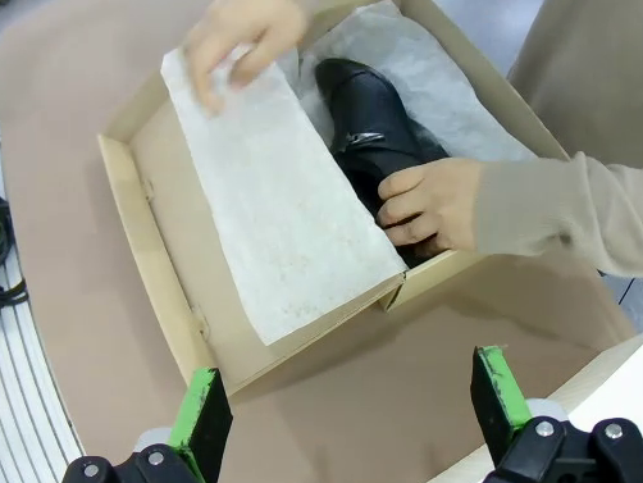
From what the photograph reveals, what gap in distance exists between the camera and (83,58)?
0.716 meters

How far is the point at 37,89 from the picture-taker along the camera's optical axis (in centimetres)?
70.8

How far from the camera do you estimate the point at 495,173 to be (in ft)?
1.144

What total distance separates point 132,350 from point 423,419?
32.1cm

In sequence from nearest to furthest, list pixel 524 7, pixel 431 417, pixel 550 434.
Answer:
pixel 550 434, pixel 431 417, pixel 524 7

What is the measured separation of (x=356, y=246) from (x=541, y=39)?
0.377 m

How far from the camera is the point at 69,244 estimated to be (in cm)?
56.0

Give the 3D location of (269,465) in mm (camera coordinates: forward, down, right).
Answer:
(422, 219, -53)

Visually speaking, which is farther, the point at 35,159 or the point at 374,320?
the point at 35,159

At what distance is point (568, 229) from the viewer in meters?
0.321

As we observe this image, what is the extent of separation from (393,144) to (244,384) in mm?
272

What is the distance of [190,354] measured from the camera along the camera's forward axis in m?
0.438

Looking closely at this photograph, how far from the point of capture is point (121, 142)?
1.936ft

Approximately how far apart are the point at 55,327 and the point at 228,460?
10.96 inches

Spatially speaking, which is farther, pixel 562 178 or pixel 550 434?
pixel 562 178

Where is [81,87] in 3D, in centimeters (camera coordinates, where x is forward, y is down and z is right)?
(68.0, -25.4, -40.1)

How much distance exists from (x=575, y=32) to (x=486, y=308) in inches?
12.59

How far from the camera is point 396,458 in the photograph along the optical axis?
1.345ft

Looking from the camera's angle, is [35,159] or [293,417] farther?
[35,159]

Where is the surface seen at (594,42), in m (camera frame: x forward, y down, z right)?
(0.403, -0.212, 0.285)

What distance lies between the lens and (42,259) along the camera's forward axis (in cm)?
55.9

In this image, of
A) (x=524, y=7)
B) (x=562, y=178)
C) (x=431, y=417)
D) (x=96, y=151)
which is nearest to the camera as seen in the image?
(x=562, y=178)

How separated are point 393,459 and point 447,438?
55 millimetres
